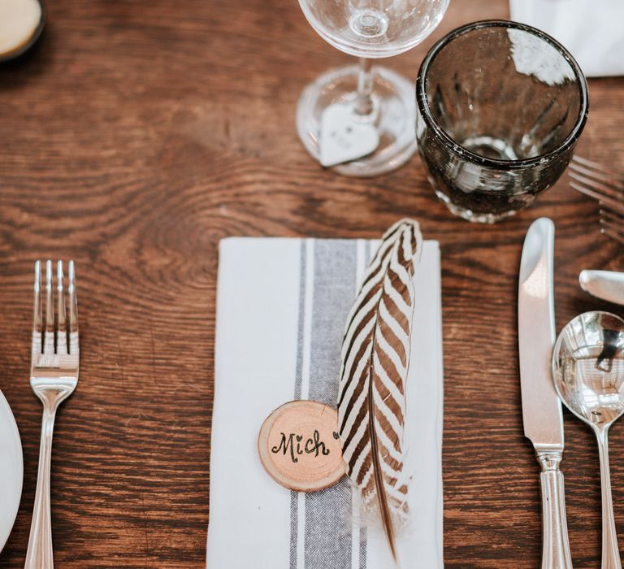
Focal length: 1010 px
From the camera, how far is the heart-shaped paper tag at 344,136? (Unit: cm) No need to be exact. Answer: 62 cm.
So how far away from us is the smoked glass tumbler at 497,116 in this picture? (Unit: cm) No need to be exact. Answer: 59 cm.
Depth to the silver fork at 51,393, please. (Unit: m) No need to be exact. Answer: 0.55 m.
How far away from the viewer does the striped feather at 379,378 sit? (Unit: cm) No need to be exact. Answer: 52 cm.
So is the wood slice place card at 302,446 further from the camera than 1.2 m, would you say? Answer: Nope.
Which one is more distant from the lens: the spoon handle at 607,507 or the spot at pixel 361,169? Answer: The spot at pixel 361,169.
